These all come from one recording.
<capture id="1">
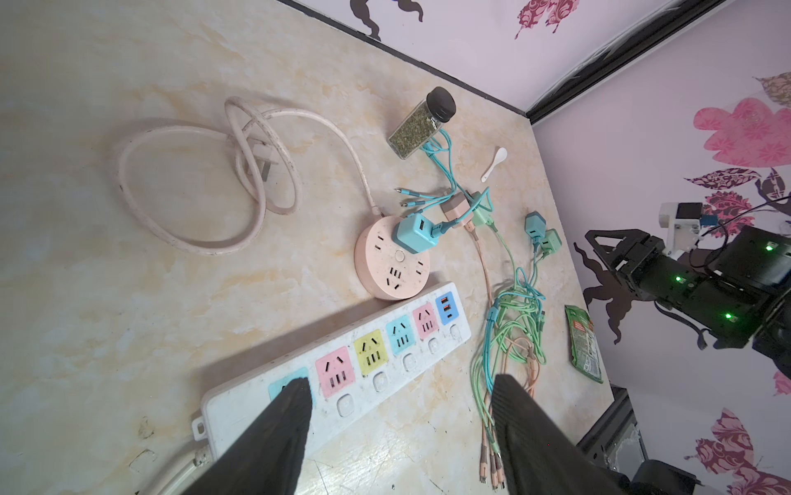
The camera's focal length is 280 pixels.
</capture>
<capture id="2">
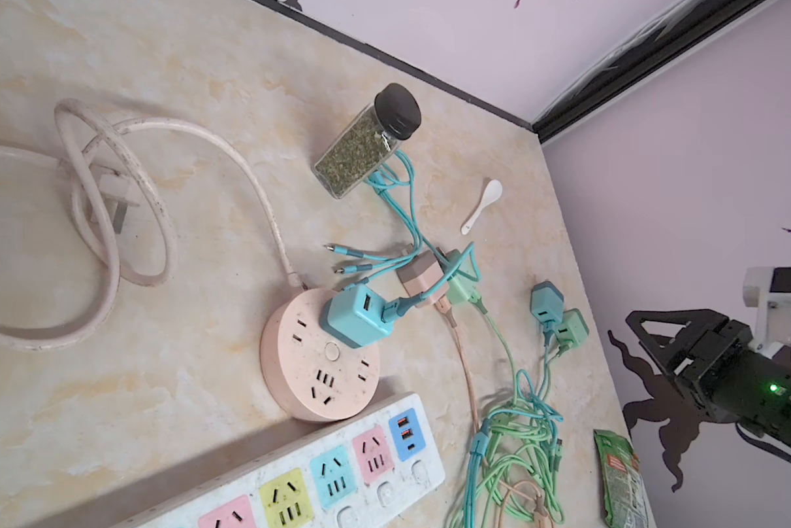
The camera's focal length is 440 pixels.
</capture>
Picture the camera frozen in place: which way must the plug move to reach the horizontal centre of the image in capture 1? Left.
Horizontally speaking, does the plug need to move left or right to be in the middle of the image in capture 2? Left.
